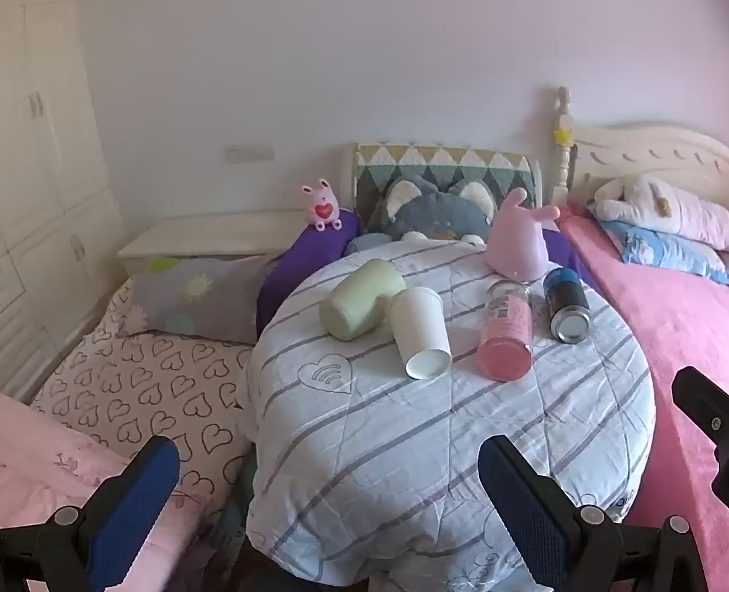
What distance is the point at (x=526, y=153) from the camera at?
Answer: around 1289 millimeters
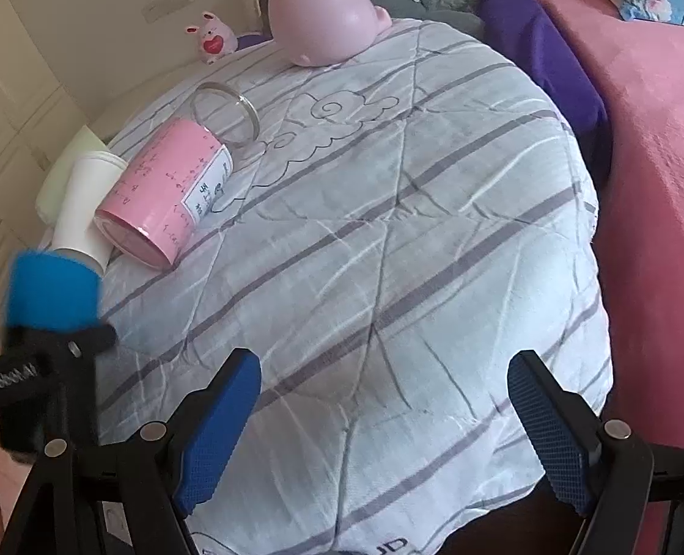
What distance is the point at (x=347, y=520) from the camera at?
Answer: around 134 millimeters
